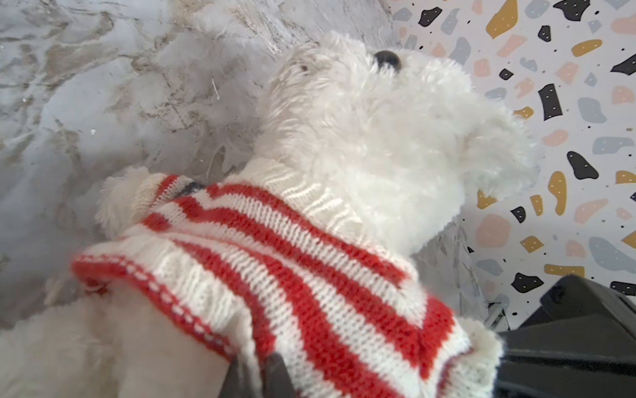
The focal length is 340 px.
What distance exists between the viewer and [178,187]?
5.72 inches

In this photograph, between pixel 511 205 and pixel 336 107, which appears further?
pixel 511 205

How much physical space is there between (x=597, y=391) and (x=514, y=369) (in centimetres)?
2.2

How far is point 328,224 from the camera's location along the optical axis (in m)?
0.122

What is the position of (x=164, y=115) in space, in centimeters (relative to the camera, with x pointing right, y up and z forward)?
(-10.8, 5.4, 22.2)

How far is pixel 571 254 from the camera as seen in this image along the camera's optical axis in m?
0.651

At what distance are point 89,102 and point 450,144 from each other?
0.652ft

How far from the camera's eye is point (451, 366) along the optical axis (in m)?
0.118

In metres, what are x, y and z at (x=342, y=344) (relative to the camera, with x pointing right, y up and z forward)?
(0.005, -0.037, 0.098)

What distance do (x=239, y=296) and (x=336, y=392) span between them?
1.33 inches

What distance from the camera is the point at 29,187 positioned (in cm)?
14.9

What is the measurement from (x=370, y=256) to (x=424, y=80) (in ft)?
0.319

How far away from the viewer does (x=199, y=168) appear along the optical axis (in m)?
0.236

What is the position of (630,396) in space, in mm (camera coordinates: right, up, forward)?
(91, -54, 124)

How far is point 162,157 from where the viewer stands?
0.214m

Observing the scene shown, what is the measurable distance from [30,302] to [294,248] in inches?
5.25

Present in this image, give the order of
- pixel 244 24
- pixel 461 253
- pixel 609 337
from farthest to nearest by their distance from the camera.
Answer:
pixel 461 253 → pixel 244 24 → pixel 609 337

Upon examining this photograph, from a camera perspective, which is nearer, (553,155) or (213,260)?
(213,260)

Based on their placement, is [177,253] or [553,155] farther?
[553,155]

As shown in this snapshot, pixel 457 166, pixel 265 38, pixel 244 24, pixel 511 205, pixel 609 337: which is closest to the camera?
pixel 609 337

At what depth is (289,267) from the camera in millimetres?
104

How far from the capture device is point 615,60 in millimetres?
605

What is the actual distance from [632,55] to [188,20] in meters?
0.658
